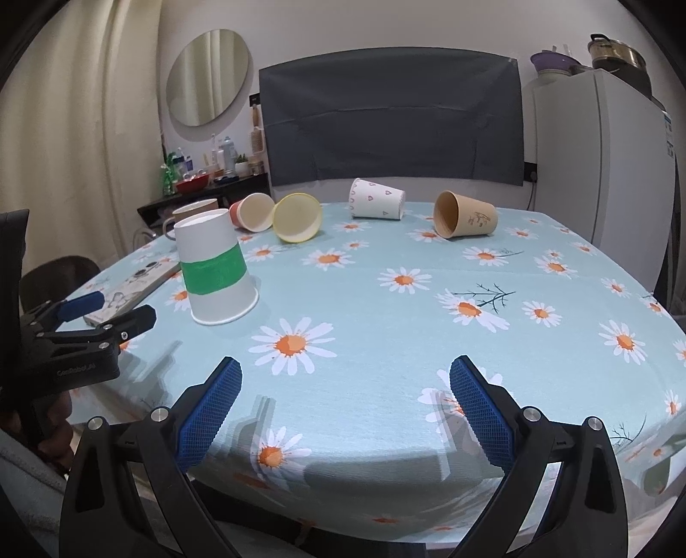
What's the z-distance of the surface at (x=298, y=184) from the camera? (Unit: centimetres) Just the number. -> 116.1
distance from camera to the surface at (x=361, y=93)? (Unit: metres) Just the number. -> 0.891
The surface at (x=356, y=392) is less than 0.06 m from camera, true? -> no
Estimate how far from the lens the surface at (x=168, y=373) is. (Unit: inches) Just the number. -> 6.4
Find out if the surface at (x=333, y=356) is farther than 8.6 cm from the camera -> yes
